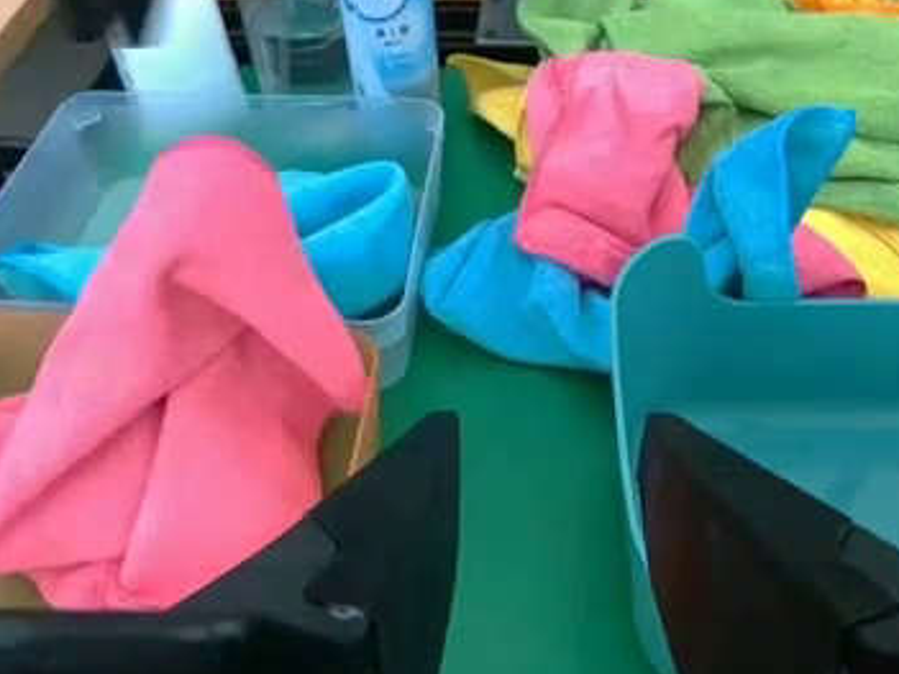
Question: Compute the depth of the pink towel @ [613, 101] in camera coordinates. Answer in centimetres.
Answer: Approx. 44.9 centimeters

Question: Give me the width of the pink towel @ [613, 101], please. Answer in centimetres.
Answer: Approx. 7.7 centimeters

